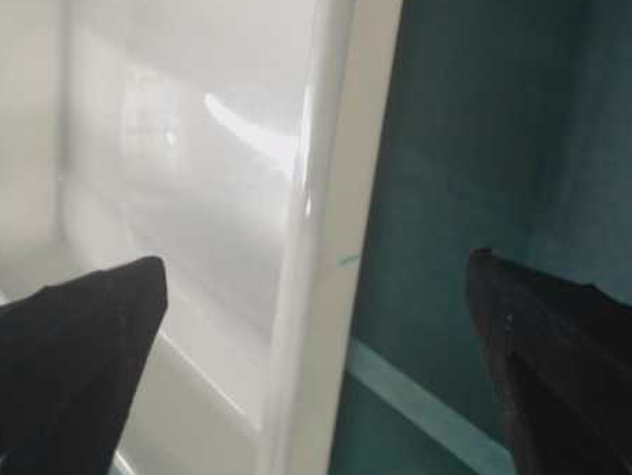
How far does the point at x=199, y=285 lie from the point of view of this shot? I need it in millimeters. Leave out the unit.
339
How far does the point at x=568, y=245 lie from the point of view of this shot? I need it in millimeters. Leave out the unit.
197
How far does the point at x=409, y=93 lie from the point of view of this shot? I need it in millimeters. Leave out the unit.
235
